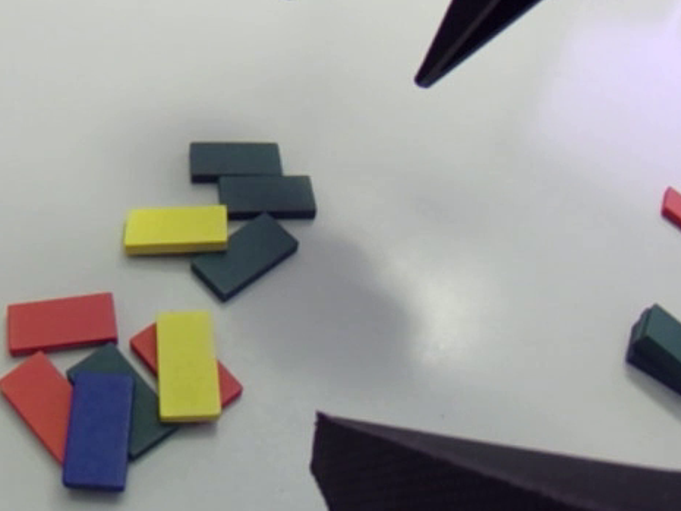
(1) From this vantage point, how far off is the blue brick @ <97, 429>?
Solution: 207 millimetres
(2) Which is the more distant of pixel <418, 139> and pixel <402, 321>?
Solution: pixel <418, 139>
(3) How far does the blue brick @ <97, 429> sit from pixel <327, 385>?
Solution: 87 millimetres
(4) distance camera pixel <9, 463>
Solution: 202 millimetres
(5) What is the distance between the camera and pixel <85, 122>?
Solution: 305 millimetres
